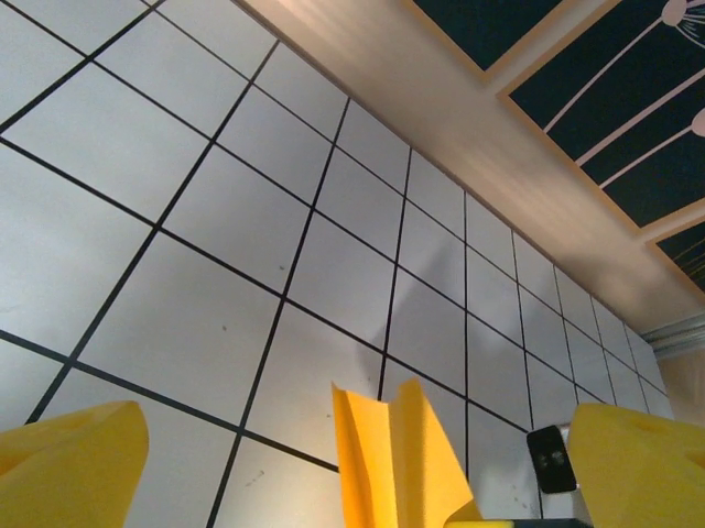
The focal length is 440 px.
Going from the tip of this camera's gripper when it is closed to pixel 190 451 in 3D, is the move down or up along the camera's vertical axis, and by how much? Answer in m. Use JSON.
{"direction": "down", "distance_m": 0.067}

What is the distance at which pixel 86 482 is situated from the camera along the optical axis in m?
0.07

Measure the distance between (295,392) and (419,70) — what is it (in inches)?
15.87

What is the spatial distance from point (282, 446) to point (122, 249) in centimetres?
15.6

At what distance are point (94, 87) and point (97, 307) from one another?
0.17m

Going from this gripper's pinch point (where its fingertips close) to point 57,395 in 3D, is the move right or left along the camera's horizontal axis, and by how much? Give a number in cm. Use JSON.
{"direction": "left", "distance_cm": 14.5}

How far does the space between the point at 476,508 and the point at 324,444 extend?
0.10m

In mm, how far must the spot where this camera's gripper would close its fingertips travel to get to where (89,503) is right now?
51

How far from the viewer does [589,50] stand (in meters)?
0.47

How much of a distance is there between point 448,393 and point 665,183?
45.0 centimetres

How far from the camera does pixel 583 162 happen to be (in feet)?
1.88

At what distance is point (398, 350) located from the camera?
372 mm

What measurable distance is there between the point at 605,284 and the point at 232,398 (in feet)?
2.24

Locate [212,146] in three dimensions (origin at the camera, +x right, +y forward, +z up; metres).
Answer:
(-0.110, 0.347, 0.096)

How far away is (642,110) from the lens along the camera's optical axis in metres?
0.51

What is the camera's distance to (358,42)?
0.50m

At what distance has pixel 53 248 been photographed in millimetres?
240

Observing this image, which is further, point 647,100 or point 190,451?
point 647,100

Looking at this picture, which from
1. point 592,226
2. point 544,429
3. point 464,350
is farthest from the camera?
point 592,226

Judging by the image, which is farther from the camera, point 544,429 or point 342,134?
point 342,134

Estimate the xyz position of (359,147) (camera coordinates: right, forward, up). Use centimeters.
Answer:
(1.0, 47.8, 13.0)

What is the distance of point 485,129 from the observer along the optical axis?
0.56 meters

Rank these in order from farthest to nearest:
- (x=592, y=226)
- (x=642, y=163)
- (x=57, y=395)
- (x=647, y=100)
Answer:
(x=592, y=226), (x=642, y=163), (x=647, y=100), (x=57, y=395)

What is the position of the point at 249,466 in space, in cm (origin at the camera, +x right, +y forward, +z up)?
(-5.9, 25.2, -11.7)

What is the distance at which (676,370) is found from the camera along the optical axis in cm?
77.2

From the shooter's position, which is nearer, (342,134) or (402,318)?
(402,318)

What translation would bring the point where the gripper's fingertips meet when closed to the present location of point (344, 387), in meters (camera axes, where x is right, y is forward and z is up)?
(-0.006, 0.226, -0.055)
